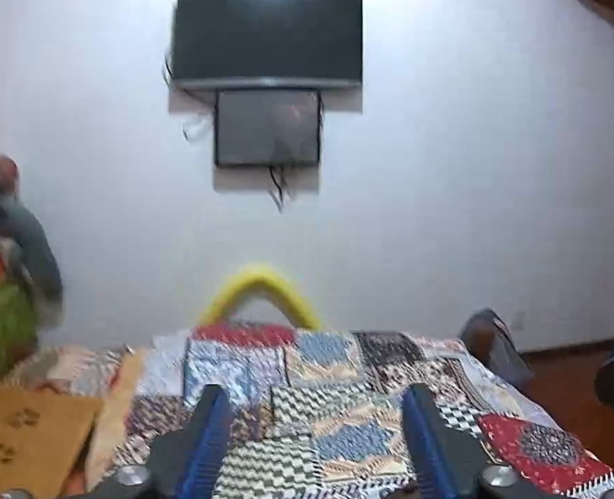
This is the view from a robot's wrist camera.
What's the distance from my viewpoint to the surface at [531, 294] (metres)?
1.934 metres
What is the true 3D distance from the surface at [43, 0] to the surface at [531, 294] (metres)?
2.738 metres
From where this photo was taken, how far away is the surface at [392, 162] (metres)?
1.715 metres
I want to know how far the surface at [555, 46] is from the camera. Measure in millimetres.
1707 millimetres
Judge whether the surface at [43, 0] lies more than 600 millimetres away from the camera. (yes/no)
yes
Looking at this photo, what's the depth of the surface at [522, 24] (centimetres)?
166.6 centimetres
